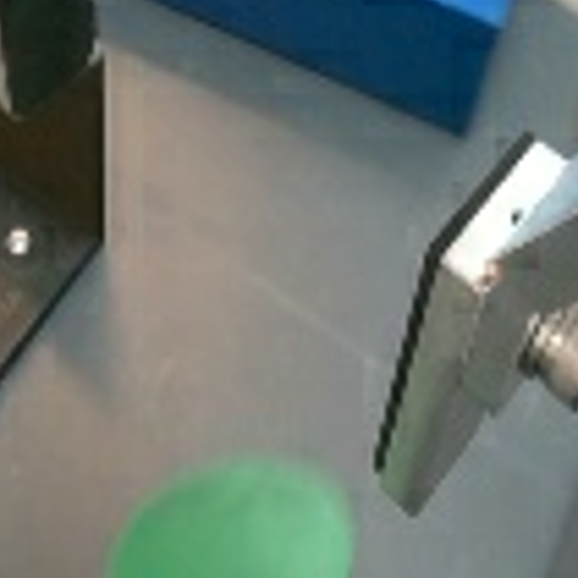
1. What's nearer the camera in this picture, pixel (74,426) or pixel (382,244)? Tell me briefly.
Pixel (74,426) is in front.
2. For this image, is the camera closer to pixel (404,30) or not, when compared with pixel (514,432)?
no
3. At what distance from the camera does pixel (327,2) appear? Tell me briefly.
43.4 cm or so.
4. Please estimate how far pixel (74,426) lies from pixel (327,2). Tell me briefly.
Roughly 20.6 cm.
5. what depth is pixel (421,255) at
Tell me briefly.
40.1 cm.
